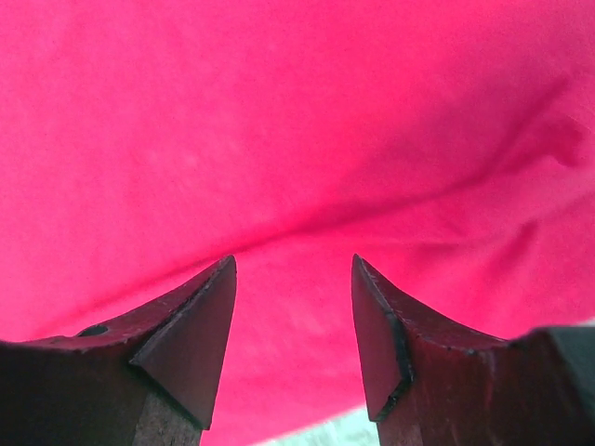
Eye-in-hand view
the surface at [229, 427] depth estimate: 244 millimetres
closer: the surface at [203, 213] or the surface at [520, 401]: the surface at [520, 401]
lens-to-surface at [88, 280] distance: 222 millimetres
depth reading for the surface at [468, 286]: 211 millimetres
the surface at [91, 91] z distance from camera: 196 millimetres
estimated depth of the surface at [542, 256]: 205 millimetres
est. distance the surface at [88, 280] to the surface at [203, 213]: 85 millimetres
